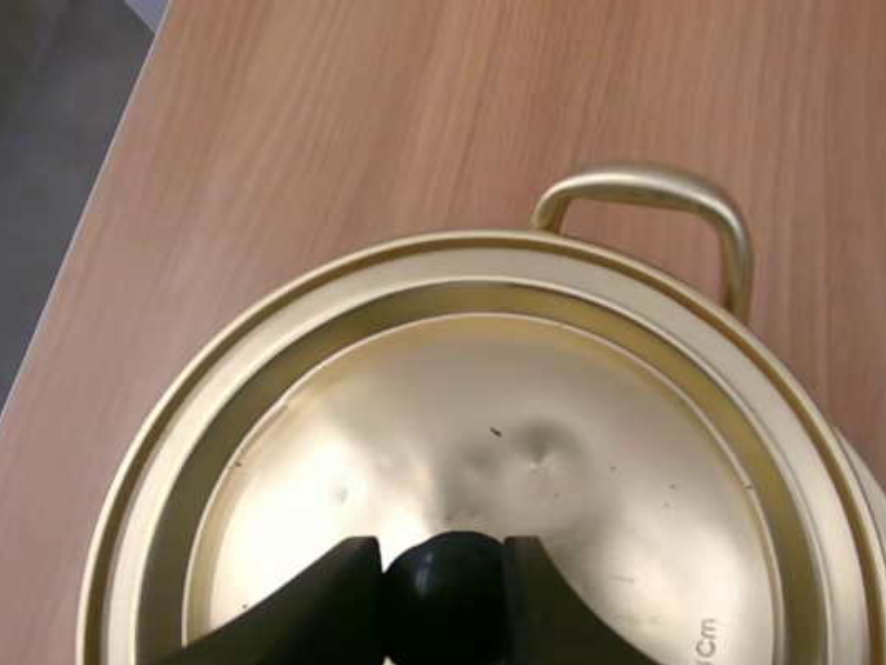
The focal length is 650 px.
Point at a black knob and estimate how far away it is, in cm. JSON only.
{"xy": [443, 587], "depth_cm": 11.5}
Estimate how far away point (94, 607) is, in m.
0.137
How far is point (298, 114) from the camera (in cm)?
27.2
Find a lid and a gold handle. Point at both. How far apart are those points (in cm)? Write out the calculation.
Lid: at (498, 384), depth ≈ 14.5 cm
Gold handle: at (625, 182), depth ≈ 13.7 cm
Difference across the image ≈ 5.0 cm
Depth difference = 14.5 - 13.7 = 0.8 cm
Total distance = sqrt(difference across the image^2 + depth difference^2) = sqrt(5.0^2 + 0.8^2) = 5.1 cm
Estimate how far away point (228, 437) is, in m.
0.148
